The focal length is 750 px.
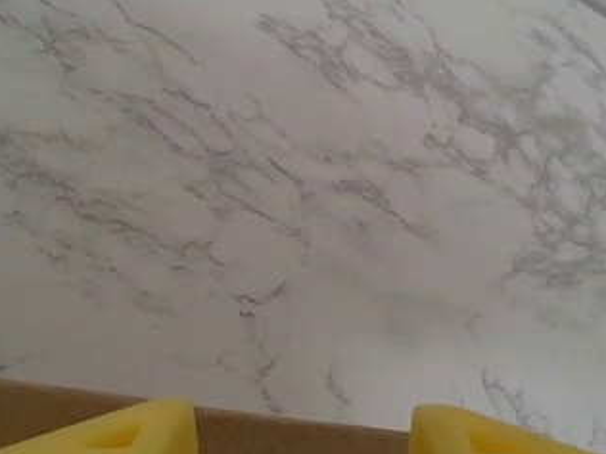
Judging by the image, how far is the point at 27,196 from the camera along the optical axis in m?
0.28

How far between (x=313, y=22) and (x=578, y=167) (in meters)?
0.23

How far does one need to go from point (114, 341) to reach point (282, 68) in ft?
0.56

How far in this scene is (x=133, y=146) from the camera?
310 millimetres

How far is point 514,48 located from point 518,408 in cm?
25.7

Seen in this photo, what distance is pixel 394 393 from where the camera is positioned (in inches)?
13.77

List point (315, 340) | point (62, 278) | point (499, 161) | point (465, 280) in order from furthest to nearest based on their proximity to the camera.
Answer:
point (499, 161) > point (465, 280) > point (315, 340) > point (62, 278)

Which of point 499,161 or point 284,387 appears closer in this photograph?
point 284,387

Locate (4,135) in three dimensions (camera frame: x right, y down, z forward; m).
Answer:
(-0.111, -0.034, 0.278)

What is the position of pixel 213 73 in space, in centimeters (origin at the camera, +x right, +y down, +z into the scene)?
(-4.2, -7.2, 34.9)

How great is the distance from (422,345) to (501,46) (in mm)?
245

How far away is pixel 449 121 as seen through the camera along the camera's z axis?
448 millimetres

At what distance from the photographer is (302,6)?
40.3 centimetres

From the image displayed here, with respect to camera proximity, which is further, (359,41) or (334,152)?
(359,41)

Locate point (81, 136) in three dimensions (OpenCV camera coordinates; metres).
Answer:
(-0.088, -0.036, 0.297)

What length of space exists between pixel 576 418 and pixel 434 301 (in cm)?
11.8

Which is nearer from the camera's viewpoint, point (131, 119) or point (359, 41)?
point (131, 119)

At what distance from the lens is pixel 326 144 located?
0.38 meters

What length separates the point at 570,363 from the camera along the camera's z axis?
43.9 cm

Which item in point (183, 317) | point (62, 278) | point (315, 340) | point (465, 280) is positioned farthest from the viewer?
point (465, 280)

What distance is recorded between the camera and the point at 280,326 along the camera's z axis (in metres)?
0.33

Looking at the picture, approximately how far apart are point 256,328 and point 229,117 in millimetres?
99

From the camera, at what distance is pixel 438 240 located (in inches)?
15.96
